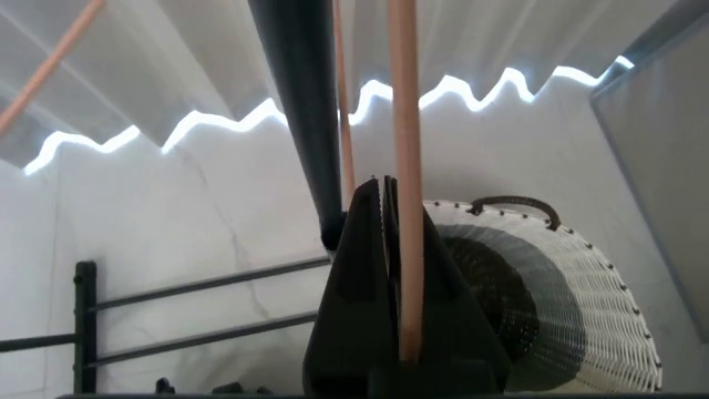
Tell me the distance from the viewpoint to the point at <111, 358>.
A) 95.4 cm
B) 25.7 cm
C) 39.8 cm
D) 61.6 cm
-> A
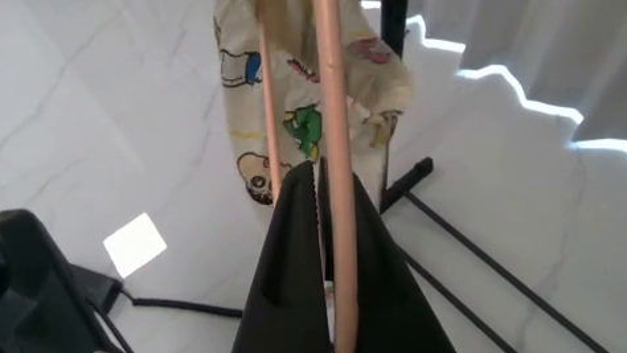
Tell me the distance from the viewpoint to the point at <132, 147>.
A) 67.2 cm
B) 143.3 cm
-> B
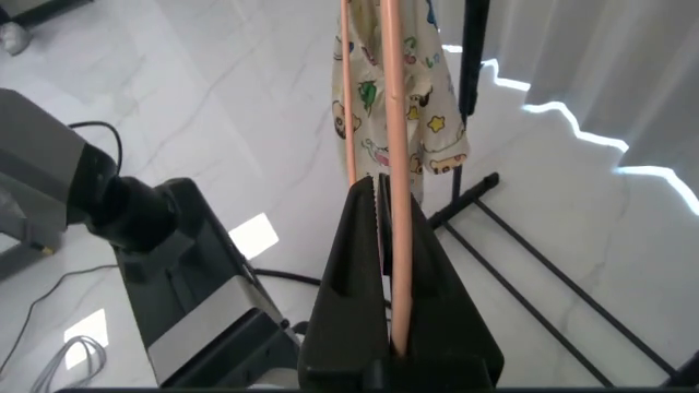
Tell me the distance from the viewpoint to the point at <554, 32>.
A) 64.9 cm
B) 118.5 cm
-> B
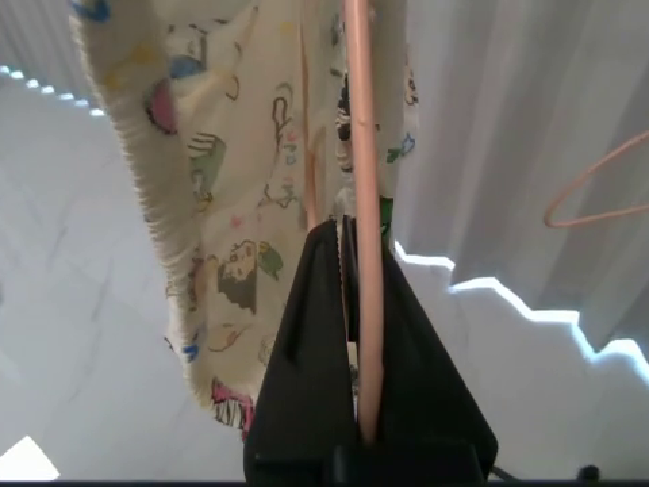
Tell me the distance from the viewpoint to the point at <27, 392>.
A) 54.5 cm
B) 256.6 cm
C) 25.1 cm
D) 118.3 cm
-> D
